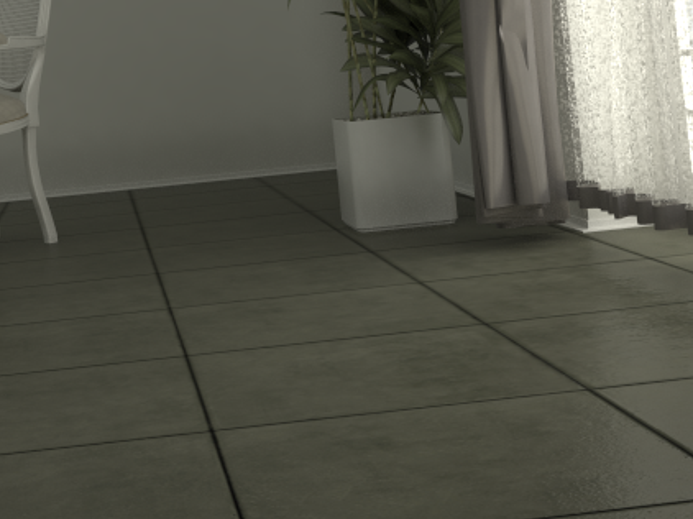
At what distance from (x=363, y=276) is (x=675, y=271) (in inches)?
30.4

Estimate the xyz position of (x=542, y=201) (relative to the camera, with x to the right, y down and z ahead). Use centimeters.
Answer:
(53, -16, 406)

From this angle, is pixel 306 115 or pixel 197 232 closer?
pixel 197 232

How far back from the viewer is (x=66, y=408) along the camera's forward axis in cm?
261

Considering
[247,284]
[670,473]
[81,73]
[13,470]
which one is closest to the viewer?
[670,473]

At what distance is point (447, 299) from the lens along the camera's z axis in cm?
340

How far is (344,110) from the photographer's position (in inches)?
283

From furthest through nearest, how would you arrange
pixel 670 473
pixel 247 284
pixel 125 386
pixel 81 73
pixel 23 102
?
pixel 81 73 > pixel 23 102 > pixel 247 284 > pixel 125 386 > pixel 670 473

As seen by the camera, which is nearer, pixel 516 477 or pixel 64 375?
pixel 516 477

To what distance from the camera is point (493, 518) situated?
6.19 ft

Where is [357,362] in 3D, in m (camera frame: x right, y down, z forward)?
(0.02, 0.19, 2.82)

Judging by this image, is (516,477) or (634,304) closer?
(516,477)

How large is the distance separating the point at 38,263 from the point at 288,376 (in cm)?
204

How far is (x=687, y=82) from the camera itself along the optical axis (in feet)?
10.7

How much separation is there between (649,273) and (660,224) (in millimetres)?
118

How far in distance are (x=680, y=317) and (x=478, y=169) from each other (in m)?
1.16

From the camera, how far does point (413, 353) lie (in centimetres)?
285

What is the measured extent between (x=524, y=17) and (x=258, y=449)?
209cm

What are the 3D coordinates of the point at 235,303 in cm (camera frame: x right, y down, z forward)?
(-27, 10, 357)

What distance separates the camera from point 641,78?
3476mm

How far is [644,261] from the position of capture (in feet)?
12.2

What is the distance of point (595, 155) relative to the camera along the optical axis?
4013 mm

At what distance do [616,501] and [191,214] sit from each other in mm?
3891
